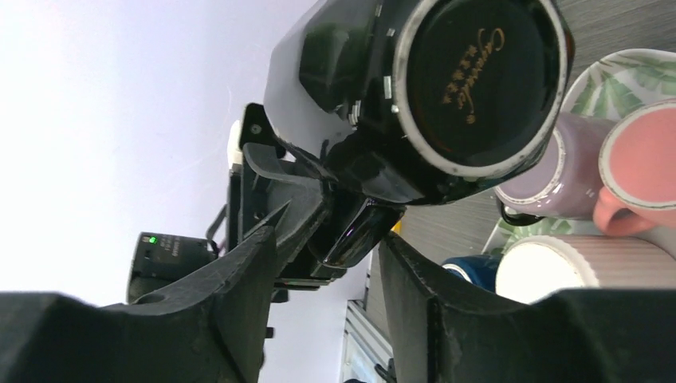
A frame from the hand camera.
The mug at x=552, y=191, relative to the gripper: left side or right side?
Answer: right
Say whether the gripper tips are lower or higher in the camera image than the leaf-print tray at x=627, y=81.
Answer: lower
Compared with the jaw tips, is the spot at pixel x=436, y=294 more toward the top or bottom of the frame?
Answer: bottom
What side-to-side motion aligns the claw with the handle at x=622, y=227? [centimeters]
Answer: right by 21.5 cm
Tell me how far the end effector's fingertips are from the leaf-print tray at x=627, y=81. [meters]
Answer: roughly 0.305 m
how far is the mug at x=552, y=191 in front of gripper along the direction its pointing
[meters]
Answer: roughly 0.080 m
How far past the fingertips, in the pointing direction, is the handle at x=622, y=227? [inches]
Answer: roughly 2.3 in
